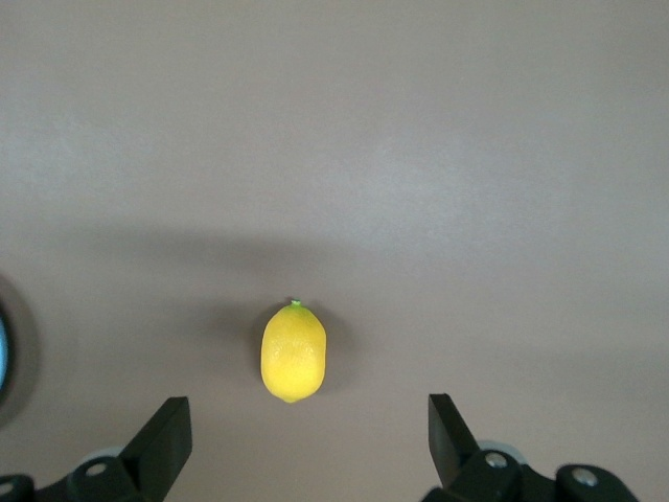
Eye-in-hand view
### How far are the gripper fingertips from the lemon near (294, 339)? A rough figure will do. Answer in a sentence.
The distance separating the lemon near (294, 339) from the fingertips is 7 inches.

